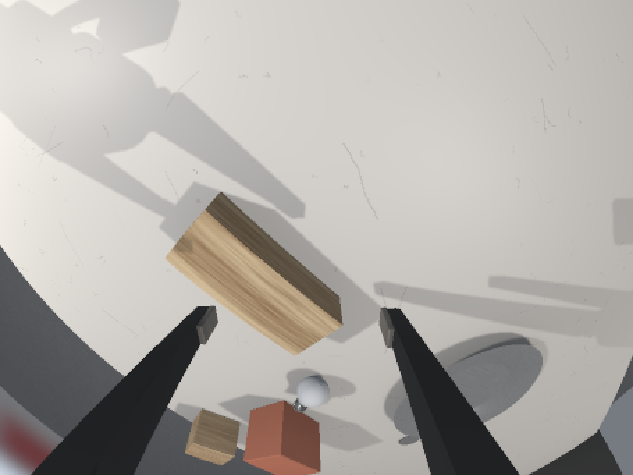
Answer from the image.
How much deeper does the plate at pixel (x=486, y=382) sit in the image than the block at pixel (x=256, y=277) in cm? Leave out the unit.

8.9

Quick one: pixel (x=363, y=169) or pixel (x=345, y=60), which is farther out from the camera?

pixel (x=363, y=169)

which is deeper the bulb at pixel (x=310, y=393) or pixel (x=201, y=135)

bulb at pixel (x=310, y=393)

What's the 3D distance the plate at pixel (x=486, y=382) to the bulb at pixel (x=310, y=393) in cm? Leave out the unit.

17.3

